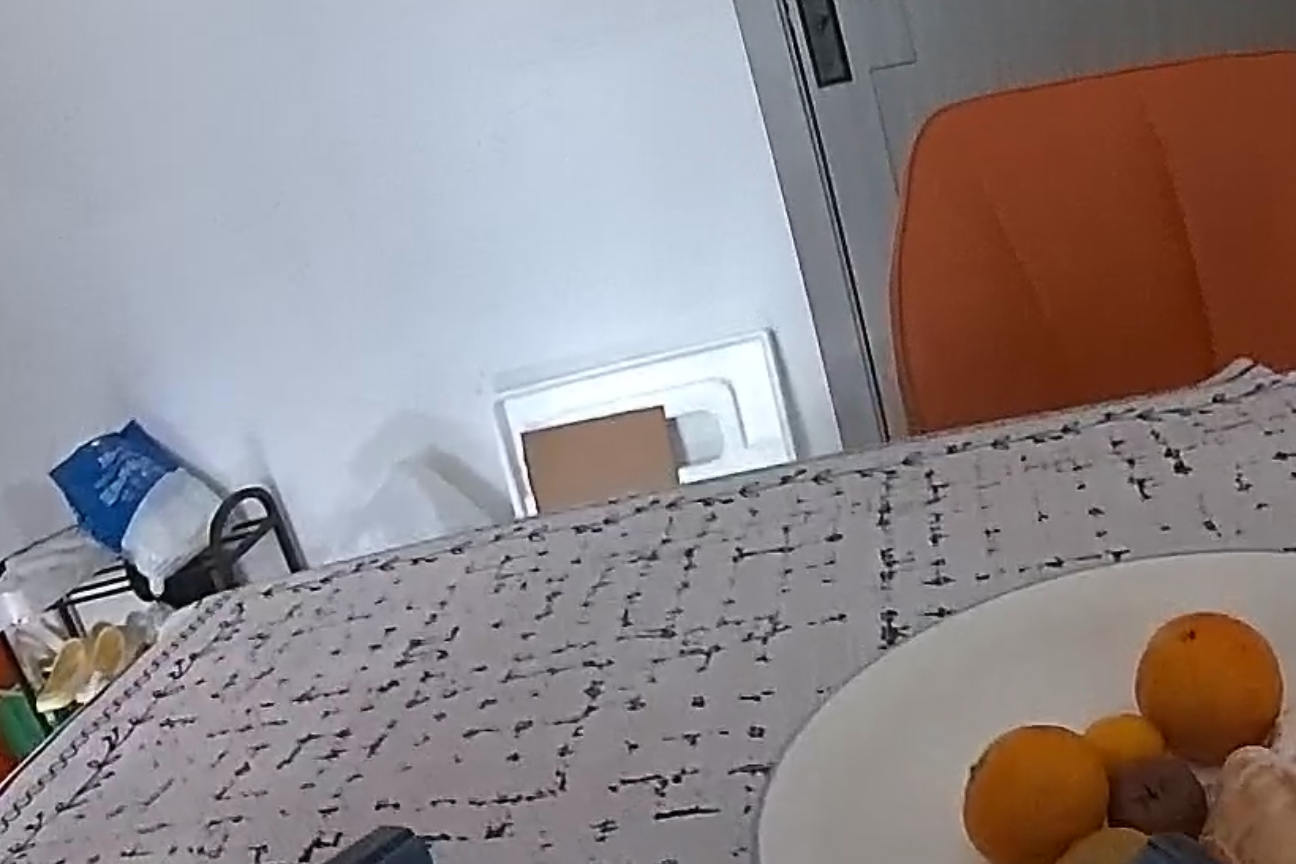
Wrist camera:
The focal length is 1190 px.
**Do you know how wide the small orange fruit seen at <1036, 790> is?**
approx. 37 millimetres

